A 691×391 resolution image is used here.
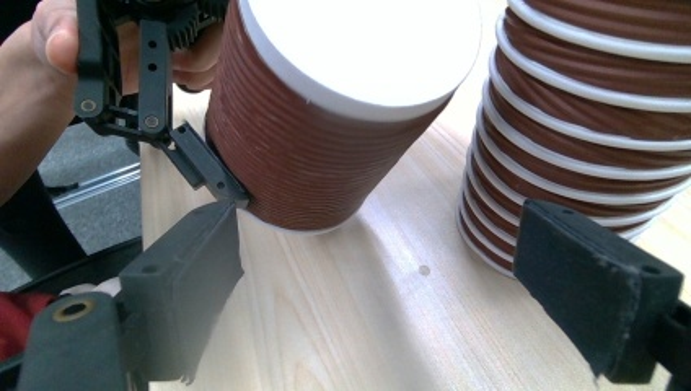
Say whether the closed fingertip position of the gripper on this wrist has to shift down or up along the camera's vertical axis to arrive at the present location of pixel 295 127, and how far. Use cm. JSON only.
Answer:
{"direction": "up", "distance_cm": 2.7}

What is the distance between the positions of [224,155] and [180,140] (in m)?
0.019

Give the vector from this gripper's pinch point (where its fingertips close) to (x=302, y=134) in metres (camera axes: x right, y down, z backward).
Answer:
(-0.021, -0.025, 0.015)

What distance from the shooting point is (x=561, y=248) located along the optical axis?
80 mm

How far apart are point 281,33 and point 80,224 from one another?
121.3 cm

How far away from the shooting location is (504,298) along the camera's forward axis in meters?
0.181

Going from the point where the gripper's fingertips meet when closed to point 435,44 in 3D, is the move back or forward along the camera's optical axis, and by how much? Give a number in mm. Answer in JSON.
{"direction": "back", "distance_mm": 21}

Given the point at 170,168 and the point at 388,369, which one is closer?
the point at 388,369

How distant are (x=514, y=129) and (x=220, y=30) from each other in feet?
0.475

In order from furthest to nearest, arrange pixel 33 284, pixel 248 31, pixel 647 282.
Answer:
pixel 33 284, pixel 248 31, pixel 647 282

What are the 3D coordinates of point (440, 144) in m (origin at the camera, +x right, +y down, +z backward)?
(0.071, -0.038, -0.261)

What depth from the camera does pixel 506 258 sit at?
180mm

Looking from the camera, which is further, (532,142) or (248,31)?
(532,142)

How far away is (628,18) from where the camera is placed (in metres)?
0.091

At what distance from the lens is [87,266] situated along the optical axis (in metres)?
0.390

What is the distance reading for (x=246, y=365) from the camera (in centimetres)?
17.2

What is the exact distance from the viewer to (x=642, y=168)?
119 mm

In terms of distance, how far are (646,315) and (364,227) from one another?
6.35 inches

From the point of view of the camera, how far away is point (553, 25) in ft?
0.343

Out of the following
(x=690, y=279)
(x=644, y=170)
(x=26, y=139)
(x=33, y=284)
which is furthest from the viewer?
(x=33, y=284)

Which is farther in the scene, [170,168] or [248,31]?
[170,168]

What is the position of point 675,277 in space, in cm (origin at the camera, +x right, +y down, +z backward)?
(5.8, 1.4, -6.1)

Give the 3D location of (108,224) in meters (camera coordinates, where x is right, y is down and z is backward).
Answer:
(-0.680, 0.080, -1.013)

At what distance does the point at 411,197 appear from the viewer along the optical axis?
0.756 ft

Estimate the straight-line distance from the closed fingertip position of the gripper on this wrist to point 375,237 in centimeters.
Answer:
10.3

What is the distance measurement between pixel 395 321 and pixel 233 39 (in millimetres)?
147

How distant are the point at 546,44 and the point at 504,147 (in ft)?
0.147
